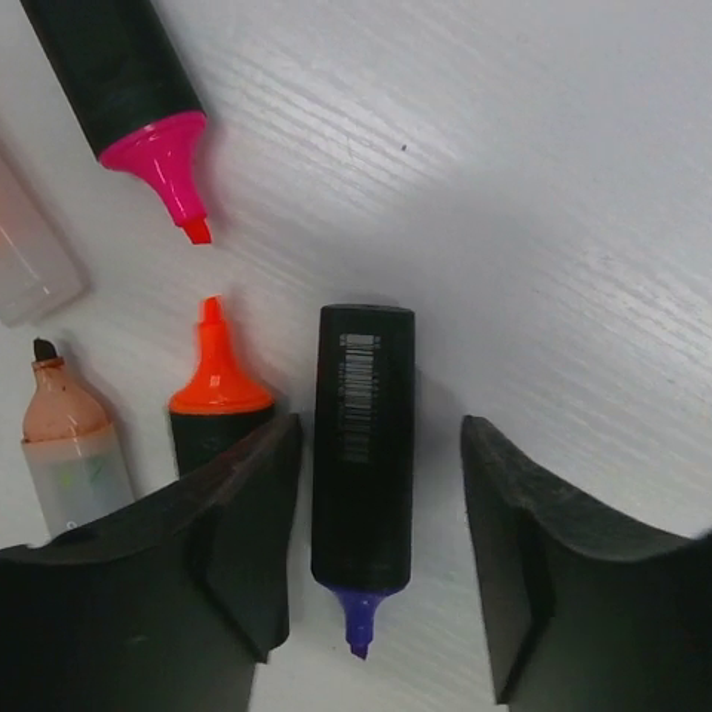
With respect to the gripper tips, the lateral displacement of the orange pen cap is 0.039 m left.
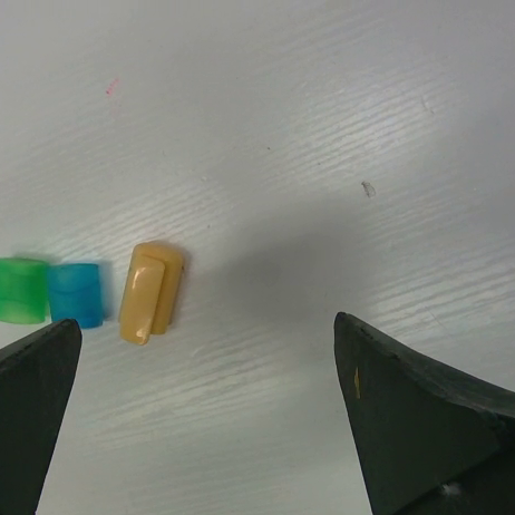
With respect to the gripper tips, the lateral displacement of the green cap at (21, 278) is 0.091 m left.
